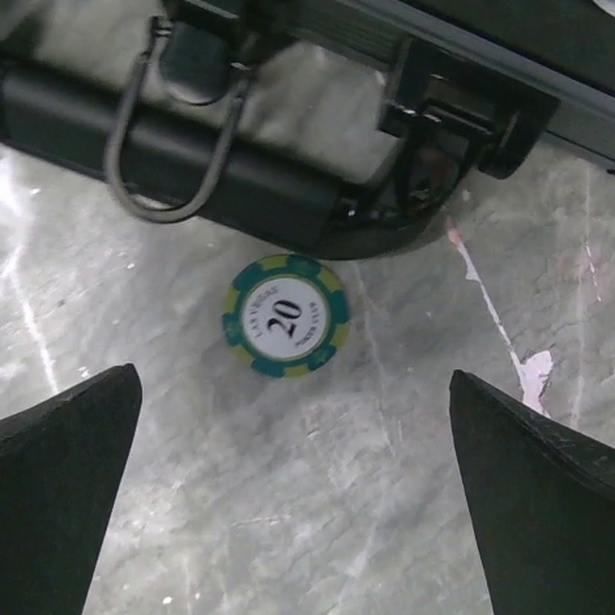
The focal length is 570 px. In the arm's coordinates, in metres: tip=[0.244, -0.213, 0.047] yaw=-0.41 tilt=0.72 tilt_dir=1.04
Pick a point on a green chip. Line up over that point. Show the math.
Green chip: pixel (286, 310)
Spot straight below the gripper: (285, 352)
Error right in the picture: about 0.000 m
Error up in the picture: about 0.014 m
Picture right, in the arm's axes = (cos(yaw), sin(yaw)) = (cos(-0.41), sin(-0.41)) = (0.917, -0.399)
Picture up, in the arm's axes = (-sin(yaw), cos(yaw)) = (0.399, 0.917)
Move = error right * picture right + error up * picture up = 0.000 * (0.917, -0.399) + 0.014 * (0.399, 0.917) = (0.006, 0.013) m
New position = tip + move = (0.244, -0.213) + (0.006, 0.013) = (0.250, -0.200) m
Distance to move = sqrt(0.006^2 + 0.013^2) = 0.014 m
Lined up to begin with (within 0.02 m)? 0.014 < 0.02, so yes
